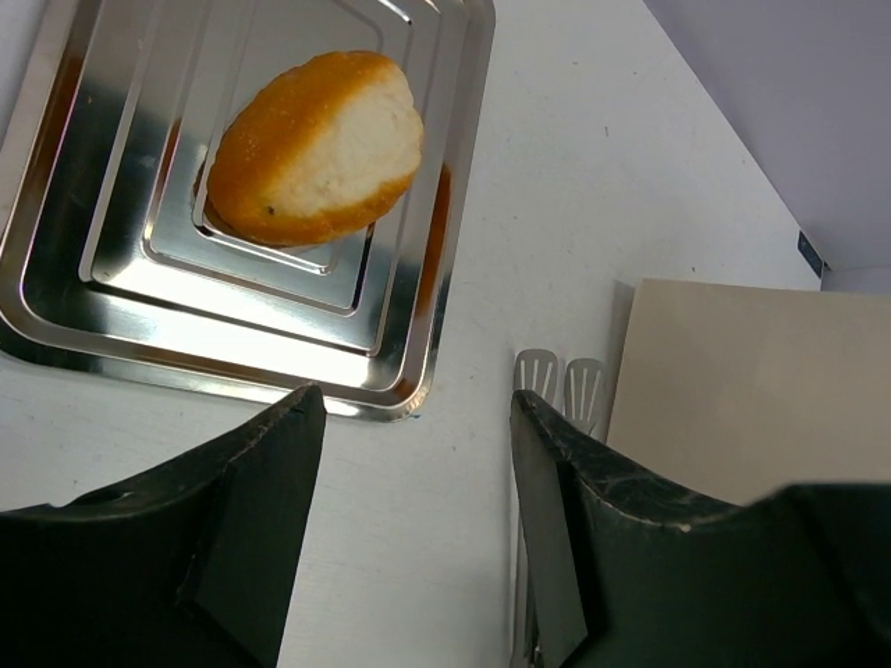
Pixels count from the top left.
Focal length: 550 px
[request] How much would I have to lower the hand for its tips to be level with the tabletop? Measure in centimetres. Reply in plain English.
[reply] The drop is 19.6 cm.
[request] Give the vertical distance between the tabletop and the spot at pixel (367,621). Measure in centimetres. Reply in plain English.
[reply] It's 0.0 cm up.
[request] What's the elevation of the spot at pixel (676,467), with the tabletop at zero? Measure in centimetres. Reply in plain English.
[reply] It's 7.6 cm up.
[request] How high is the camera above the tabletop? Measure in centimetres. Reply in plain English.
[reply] It's 31.9 cm up.
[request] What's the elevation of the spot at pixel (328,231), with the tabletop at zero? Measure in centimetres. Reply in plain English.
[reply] Its height is 3.5 cm.
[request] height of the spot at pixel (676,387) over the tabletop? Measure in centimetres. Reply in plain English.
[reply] Its height is 6.9 cm.
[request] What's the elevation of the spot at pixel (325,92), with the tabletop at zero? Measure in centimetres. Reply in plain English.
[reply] Its height is 5.8 cm.
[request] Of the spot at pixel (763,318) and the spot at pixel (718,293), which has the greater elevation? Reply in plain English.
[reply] It's the spot at pixel (763,318).
